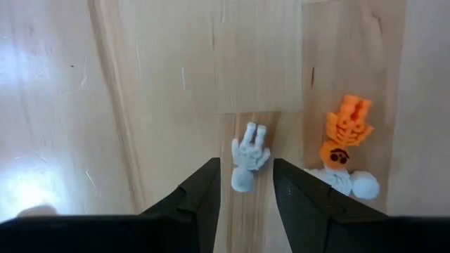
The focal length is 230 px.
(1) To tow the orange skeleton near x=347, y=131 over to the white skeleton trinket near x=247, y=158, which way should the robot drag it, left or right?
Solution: left
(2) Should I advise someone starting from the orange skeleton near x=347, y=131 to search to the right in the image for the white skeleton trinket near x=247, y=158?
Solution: no
